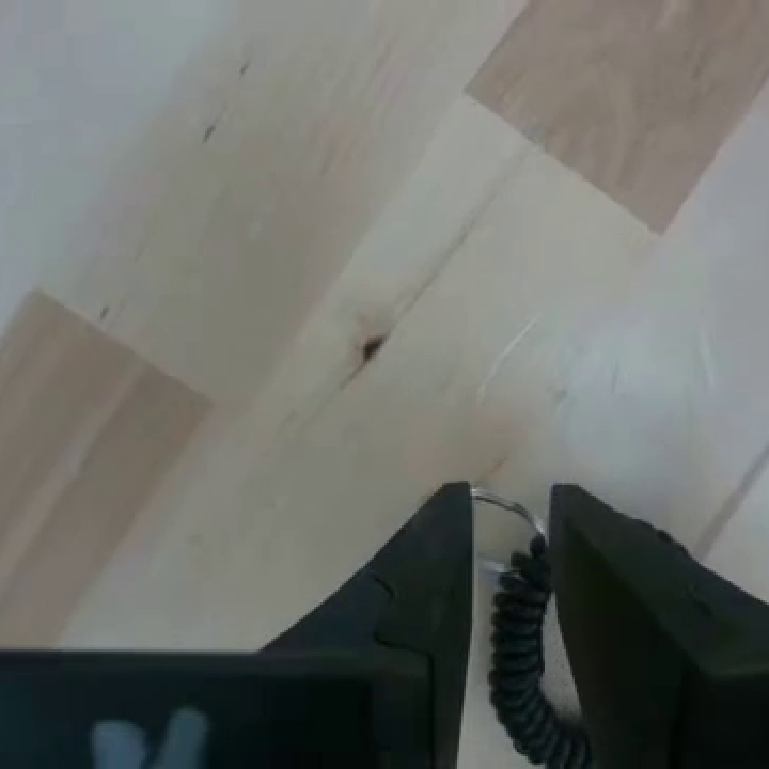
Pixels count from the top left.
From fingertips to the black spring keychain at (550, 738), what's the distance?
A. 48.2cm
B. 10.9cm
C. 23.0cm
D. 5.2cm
D

